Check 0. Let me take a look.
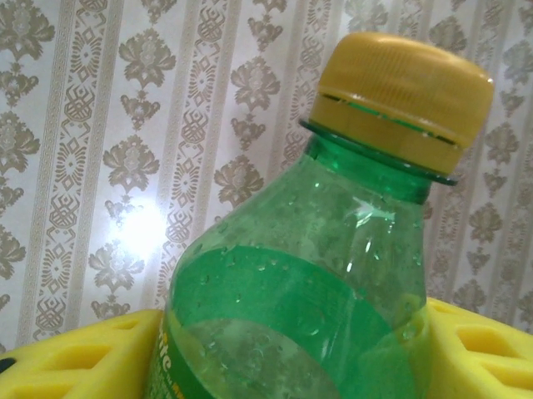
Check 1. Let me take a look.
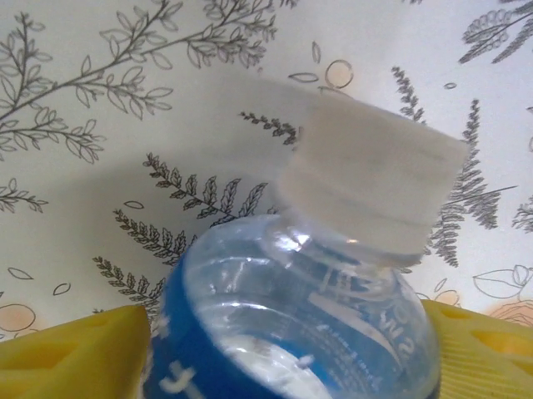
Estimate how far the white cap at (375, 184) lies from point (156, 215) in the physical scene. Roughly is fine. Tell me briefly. I get 65 mm.
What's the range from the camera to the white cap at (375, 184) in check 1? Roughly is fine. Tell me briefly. 93 mm from the camera.
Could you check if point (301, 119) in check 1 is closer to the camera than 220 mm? yes
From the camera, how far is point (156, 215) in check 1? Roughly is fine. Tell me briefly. About 96 mm from the camera.
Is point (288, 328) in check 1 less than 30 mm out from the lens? no
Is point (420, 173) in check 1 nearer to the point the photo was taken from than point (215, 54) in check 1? no
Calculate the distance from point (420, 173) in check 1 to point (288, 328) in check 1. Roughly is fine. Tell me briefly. My estimate is 63 mm.
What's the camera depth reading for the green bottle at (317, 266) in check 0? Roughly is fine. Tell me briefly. Looks like 56 mm.
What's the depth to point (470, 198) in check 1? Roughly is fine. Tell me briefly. Depth: 110 mm.
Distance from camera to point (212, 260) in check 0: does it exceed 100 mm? no
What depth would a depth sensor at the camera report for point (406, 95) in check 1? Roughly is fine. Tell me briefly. 92 mm from the camera.
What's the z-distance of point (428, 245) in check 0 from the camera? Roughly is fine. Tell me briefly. 523 mm from the camera.
